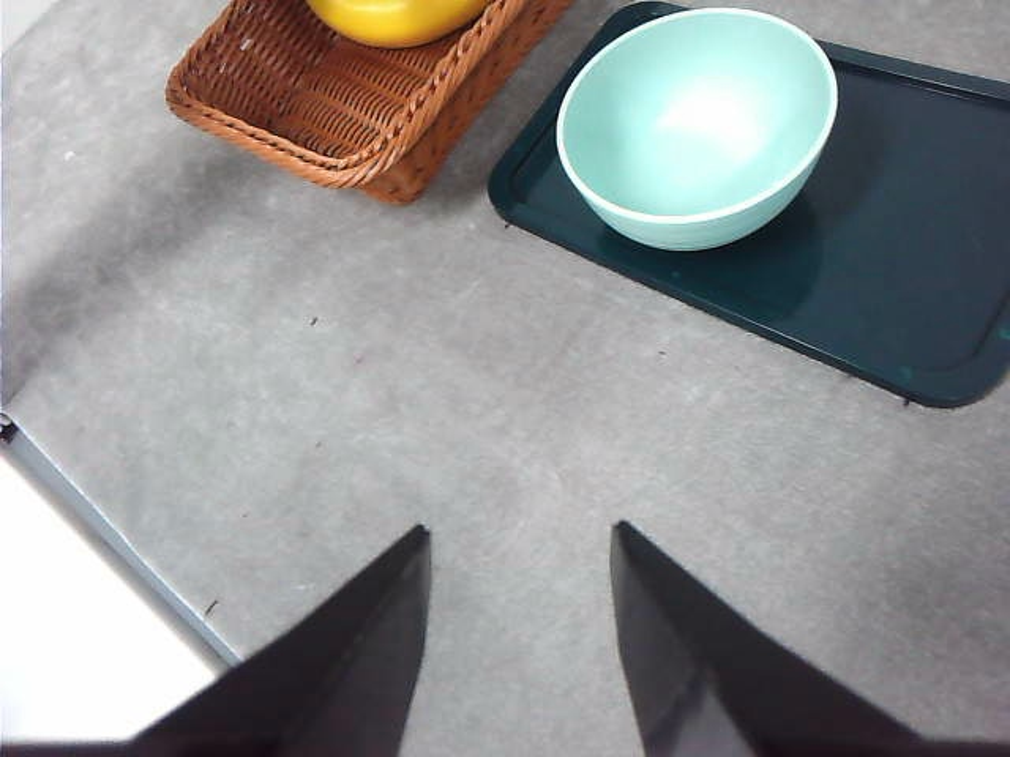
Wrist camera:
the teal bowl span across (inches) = 4.7
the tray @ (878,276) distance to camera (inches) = 12.5
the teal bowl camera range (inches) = 14.4
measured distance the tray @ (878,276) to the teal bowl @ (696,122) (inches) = 4.7
